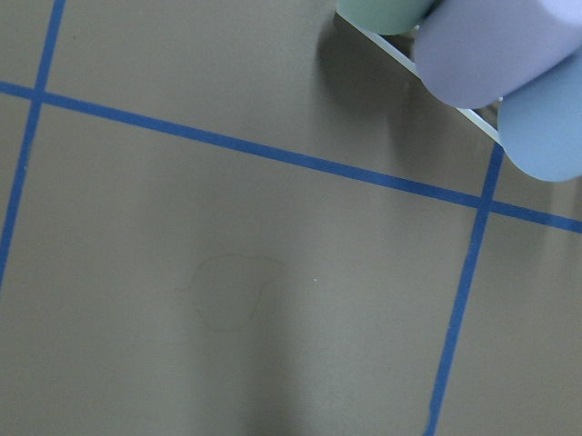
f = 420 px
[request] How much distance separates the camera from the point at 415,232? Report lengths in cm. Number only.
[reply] 35.5
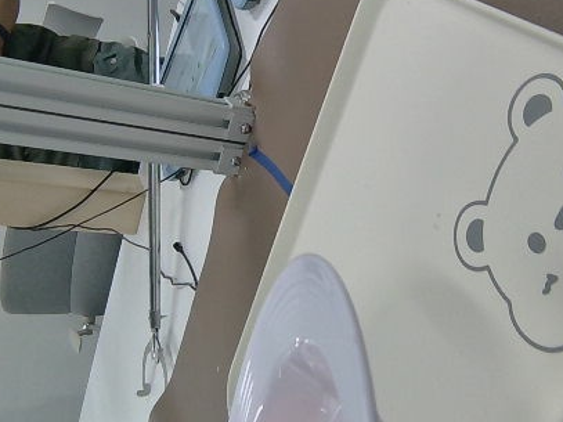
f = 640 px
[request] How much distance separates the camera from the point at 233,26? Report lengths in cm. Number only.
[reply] 94.7
